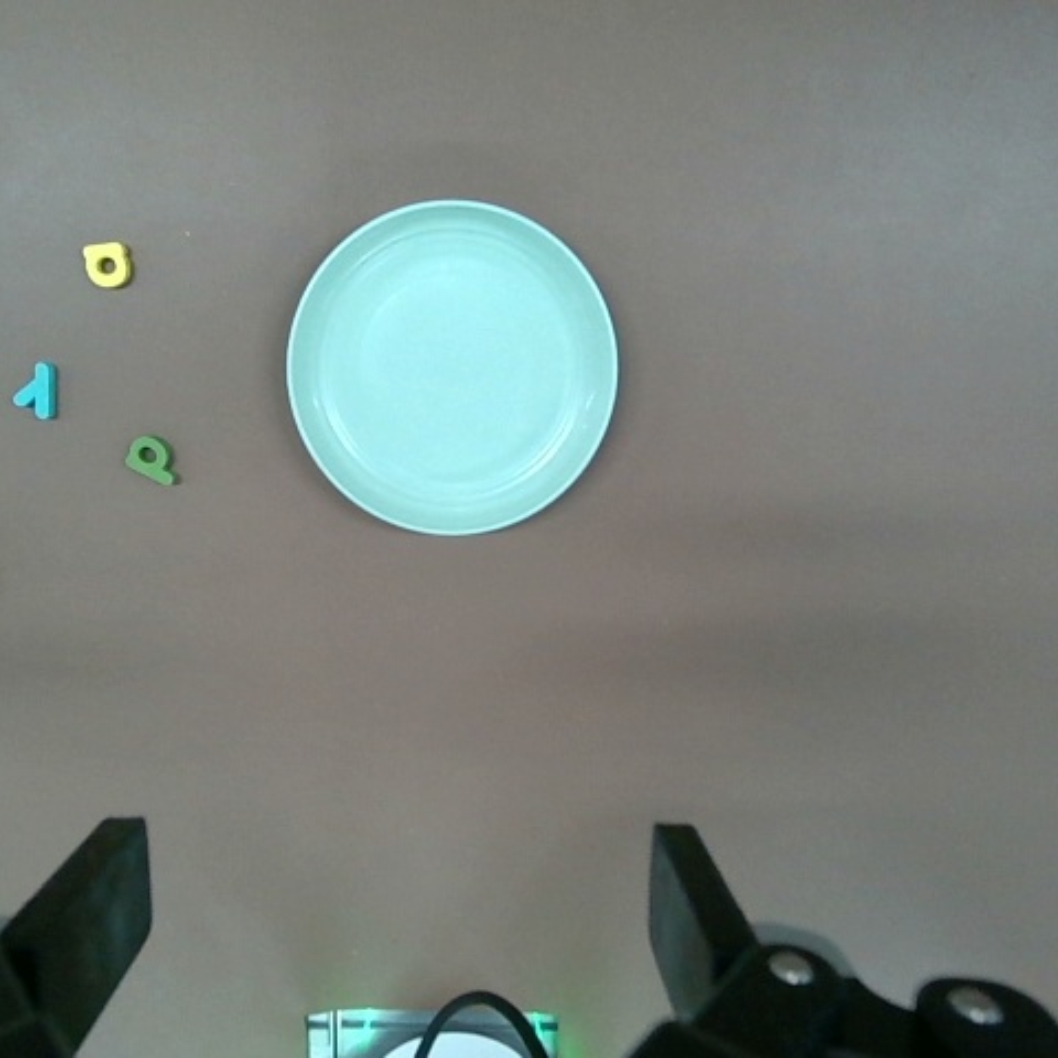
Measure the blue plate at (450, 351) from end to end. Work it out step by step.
Real size ≈ 19.9 cm
Endpoints: (451, 201), (451, 534)
Size in pixels = 534 − 201 = 333 px
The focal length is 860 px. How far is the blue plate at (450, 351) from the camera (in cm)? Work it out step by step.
Distance from the camera = focal length × real size / size in pixels = 860 × 19.9 / 333 = 51.4 cm
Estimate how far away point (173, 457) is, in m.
0.550
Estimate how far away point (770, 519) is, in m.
0.564
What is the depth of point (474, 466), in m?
0.548
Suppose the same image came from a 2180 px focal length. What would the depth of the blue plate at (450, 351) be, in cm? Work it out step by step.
Distance from the camera = focal length × real size / size in pixels = 2180 × 19.9 / 333 = 130.3 cm
